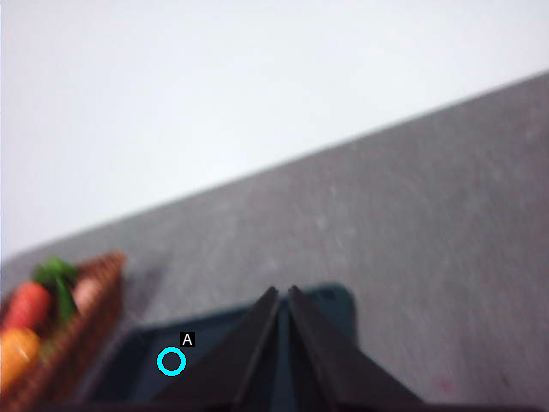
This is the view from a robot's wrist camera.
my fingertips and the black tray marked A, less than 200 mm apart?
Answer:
No.
